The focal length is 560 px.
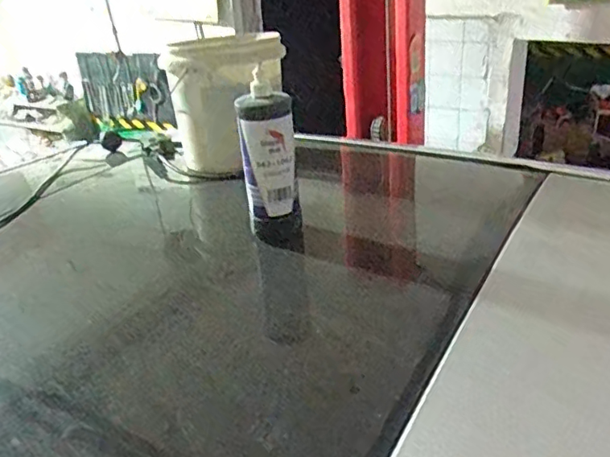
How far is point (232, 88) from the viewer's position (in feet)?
4.033

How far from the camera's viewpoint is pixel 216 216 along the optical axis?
53.85 inches

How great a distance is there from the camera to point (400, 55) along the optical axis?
92.08 inches

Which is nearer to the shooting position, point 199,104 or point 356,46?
point 199,104

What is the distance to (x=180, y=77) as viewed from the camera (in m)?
1.165

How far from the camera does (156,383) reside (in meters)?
0.643

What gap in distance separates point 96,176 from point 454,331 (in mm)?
1303

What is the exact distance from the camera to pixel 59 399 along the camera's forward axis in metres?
0.653

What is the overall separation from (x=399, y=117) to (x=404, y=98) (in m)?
0.083

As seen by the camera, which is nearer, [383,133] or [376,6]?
[376,6]

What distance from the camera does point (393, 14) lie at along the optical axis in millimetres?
2256

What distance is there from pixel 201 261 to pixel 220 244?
0.066m

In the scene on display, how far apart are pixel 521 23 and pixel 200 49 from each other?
6.593 ft

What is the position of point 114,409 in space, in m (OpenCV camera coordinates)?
(-0.209, 0.198, 0.618)

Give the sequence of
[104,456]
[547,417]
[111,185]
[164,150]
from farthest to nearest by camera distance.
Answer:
[111,185], [164,150], [547,417], [104,456]

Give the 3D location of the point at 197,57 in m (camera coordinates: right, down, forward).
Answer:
(-0.217, -0.345, 1.135)

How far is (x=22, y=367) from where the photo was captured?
77.5 cm

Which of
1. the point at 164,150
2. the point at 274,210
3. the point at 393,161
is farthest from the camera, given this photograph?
the point at 393,161

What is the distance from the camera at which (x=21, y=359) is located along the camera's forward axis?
0.779 meters

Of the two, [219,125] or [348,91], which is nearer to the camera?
[219,125]

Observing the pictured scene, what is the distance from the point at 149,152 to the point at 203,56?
0.414 meters

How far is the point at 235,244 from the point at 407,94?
1.330 meters

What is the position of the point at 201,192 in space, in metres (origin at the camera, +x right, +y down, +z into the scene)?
(-0.247, -0.086, 1.346)
